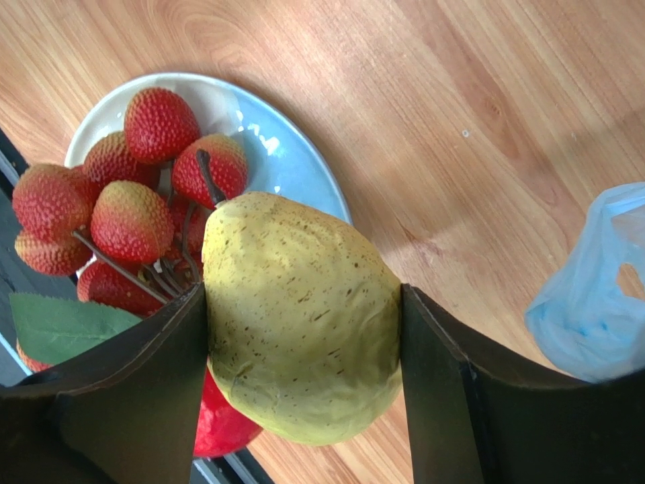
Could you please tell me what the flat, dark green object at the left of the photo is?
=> It is a leaf, possibly an artificial one.
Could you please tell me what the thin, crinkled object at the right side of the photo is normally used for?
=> It is normally used for carrying or holding things.
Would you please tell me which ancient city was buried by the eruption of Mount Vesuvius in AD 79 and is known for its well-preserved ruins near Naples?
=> The city was Pompeii.
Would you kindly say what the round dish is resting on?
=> A wooden surface.
The yellow pear near (297,302) — depth?
=> 0.12 meters
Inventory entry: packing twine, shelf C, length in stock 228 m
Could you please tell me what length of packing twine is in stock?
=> 228 m
